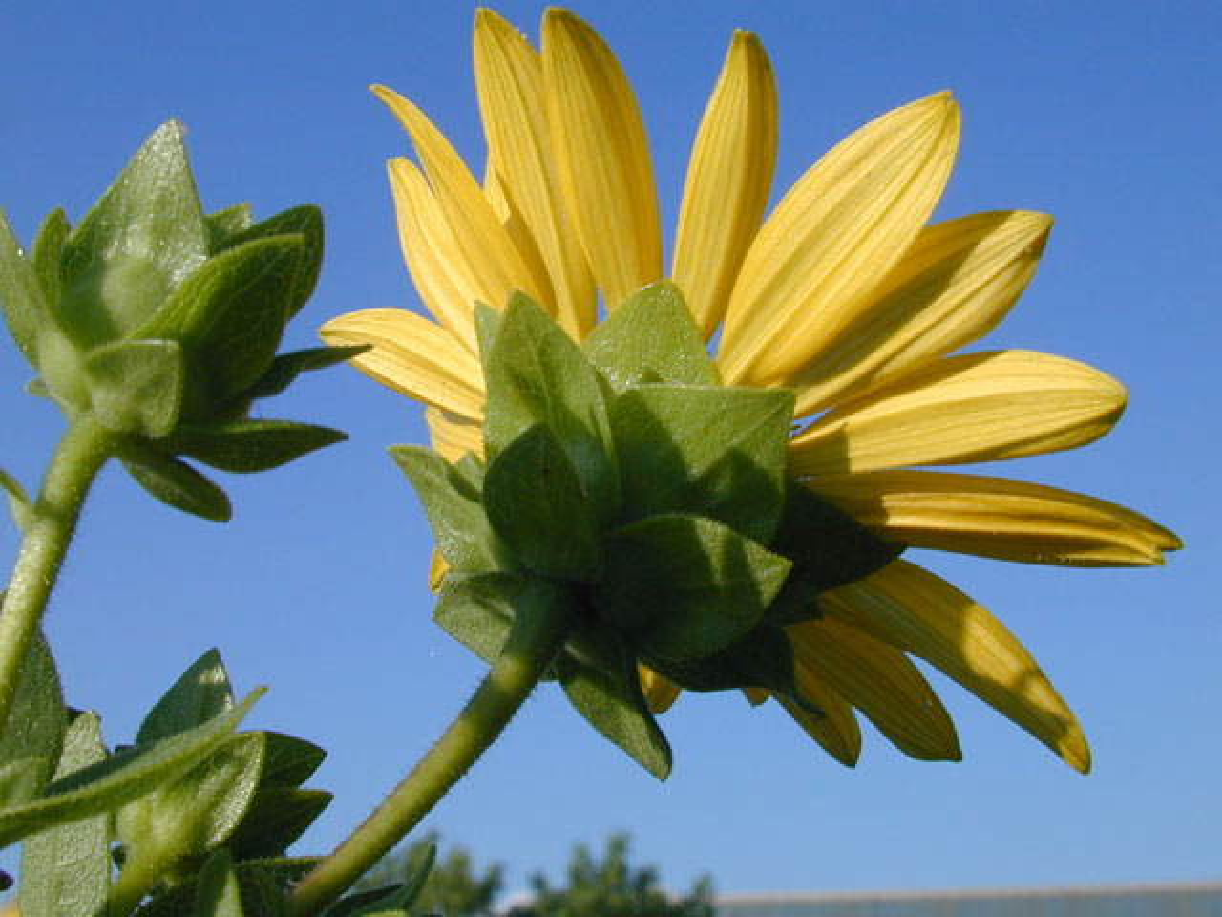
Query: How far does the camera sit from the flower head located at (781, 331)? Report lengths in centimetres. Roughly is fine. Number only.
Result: 16
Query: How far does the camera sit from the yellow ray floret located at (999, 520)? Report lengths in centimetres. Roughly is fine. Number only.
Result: 16
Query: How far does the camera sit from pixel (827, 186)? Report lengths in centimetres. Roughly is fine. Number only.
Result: 17
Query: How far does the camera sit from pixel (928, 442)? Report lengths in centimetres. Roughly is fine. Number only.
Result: 16
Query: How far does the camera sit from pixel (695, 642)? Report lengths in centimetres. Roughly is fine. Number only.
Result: 14
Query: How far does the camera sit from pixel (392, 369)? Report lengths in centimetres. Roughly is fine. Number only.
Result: 19
